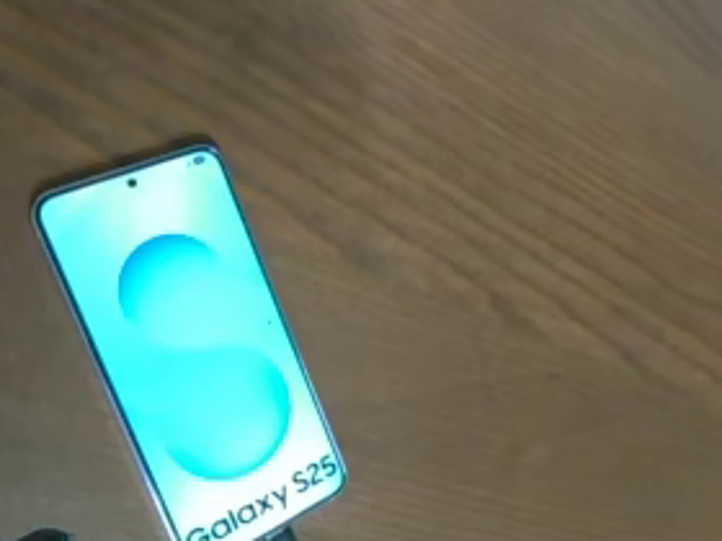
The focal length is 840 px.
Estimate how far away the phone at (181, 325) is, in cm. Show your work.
Physical size ≈ 14.3 cm
Edges: (120, 171), (265, 534)
Size in pixels = sqrt((265 - 120)^2 + (534 - 171)^2) = 391 px
Distance = focal length * physical size / size in pixels = 840 * 14.3 / 391 = 30.7 cm
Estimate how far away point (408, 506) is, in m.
0.364
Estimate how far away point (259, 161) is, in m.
0.332
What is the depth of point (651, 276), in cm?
46.3
